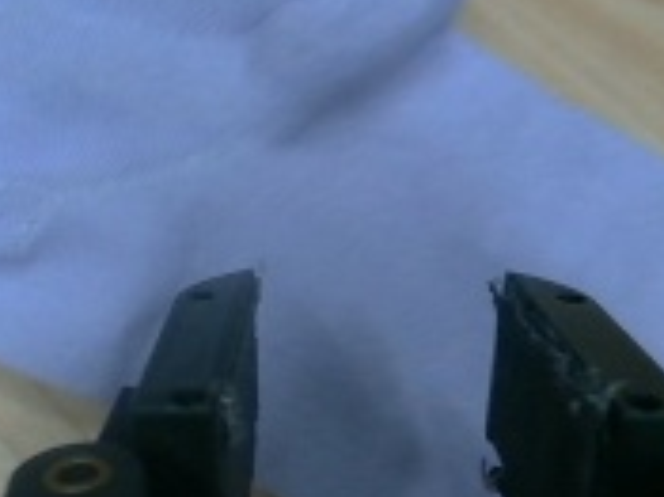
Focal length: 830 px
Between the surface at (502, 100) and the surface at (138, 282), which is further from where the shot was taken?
surface at (502, 100)
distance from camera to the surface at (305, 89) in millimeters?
138
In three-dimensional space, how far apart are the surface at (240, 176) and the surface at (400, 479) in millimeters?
53
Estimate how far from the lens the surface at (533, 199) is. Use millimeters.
141
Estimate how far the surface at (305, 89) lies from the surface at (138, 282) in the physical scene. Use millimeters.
43
